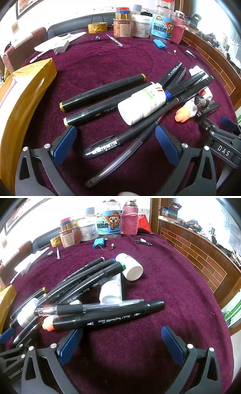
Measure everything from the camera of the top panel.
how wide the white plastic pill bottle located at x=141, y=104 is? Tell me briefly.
It's about 3 cm across.
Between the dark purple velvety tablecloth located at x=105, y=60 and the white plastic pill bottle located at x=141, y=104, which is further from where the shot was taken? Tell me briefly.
The dark purple velvety tablecloth, by depth.
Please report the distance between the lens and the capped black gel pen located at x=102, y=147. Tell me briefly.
I'd estimate 9 cm.
